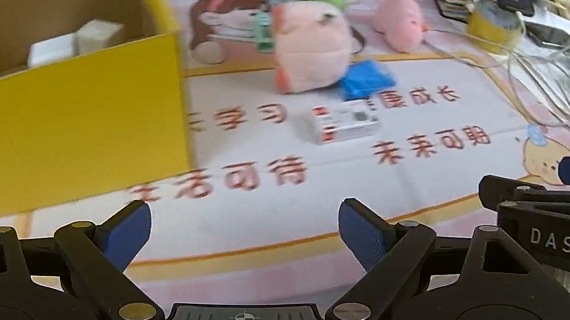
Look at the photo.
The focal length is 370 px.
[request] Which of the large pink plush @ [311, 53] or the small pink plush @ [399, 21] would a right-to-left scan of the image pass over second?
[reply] the large pink plush
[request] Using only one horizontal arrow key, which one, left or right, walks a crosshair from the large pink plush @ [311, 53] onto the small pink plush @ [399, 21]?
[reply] right
